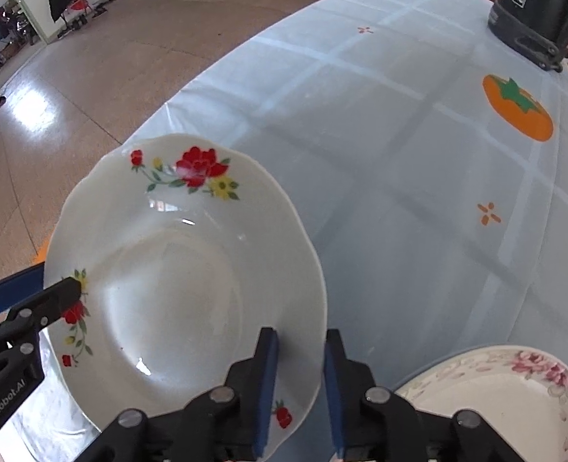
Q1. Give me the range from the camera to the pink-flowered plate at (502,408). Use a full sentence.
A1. From the viewpoint of this photo, the pink-flowered plate at (502,408) is 4.5 inches away.

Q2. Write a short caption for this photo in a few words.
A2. Robot gripper at a floral plate

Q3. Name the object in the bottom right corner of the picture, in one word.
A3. Plate

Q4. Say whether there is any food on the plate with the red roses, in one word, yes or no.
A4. No

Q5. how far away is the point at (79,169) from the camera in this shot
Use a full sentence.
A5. In this image, the depth of the point at (79,169) is roughly 57.0 inches.

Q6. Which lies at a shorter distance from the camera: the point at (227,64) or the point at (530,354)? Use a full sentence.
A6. Of the point at (227,64) and the point at (530,354), the shallower in depth is the point at (530,354).

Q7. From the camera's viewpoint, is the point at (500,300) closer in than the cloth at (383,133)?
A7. Yes

